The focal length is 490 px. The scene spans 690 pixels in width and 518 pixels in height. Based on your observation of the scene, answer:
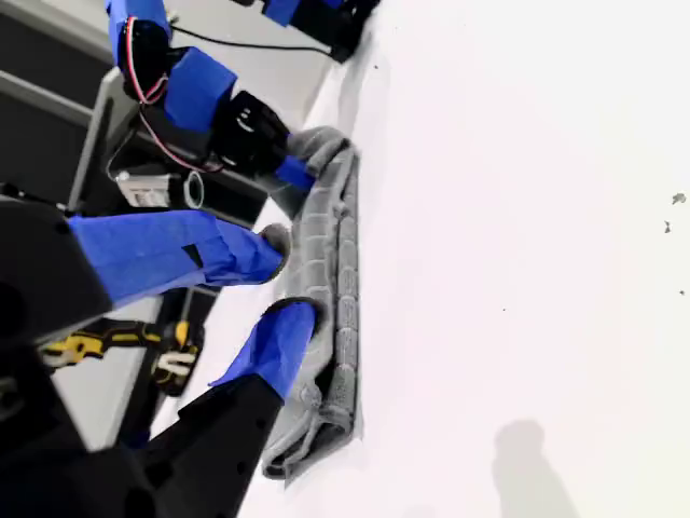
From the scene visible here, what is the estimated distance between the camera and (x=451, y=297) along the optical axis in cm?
22.0

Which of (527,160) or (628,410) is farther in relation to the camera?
(527,160)

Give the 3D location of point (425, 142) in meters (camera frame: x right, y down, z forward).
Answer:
(0.049, -0.074, 0.312)

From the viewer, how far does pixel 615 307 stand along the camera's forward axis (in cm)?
14.9

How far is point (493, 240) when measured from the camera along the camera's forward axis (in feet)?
0.686

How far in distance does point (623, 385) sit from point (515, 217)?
8.3cm

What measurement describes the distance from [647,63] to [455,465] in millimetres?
162

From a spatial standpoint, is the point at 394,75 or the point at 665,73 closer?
the point at 665,73

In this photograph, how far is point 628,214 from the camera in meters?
0.156

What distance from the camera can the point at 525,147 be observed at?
215 mm

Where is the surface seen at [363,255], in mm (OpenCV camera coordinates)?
(10, -2, 329)

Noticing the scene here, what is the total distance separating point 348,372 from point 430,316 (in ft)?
0.223

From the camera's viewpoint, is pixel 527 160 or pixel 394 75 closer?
pixel 527 160

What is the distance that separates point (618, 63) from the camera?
0.187 metres

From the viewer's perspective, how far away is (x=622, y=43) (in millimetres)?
189

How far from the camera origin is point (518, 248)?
7.63 inches
